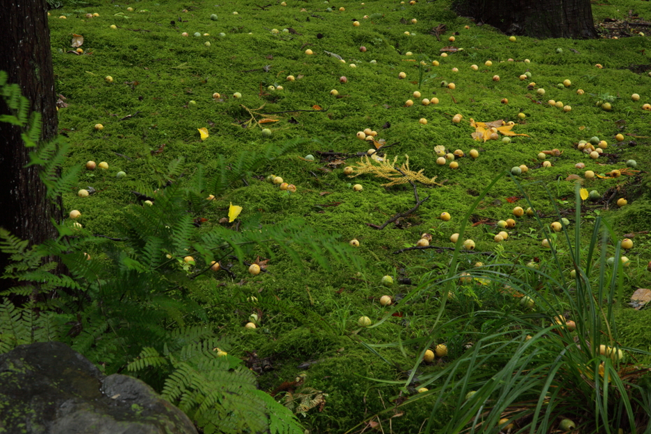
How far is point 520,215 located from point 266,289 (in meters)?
2.18

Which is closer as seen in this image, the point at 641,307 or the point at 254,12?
the point at 641,307

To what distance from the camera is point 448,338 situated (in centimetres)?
260

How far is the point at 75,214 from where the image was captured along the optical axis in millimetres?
3716

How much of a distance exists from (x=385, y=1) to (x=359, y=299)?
761cm

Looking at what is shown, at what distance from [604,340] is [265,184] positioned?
2.83 meters

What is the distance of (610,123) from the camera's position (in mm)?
5535

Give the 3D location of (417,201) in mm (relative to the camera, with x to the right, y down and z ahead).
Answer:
(765, -126, 4234)

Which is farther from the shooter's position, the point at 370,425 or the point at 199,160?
the point at 199,160

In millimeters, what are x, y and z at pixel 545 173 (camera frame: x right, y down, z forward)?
(1936, -384, 4525)

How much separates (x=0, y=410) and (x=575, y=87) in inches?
264

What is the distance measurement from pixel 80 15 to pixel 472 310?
699 cm

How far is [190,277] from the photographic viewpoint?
80.7 inches

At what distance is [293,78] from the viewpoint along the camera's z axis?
5.92 metres

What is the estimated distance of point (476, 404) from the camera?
177 centimetres

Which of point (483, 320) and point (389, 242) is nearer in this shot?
point (483, 320)

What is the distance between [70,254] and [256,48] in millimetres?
5283

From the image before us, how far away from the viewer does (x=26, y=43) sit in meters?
2.40

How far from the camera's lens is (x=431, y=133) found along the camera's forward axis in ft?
16.8

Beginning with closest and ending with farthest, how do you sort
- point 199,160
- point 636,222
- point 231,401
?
point 231,401 → point 636,222 → point 199,160

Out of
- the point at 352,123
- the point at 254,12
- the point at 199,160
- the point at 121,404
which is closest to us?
the point at 121,404

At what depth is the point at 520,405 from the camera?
6.86ft

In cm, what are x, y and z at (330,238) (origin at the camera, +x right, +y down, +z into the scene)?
(2, 8, 199)
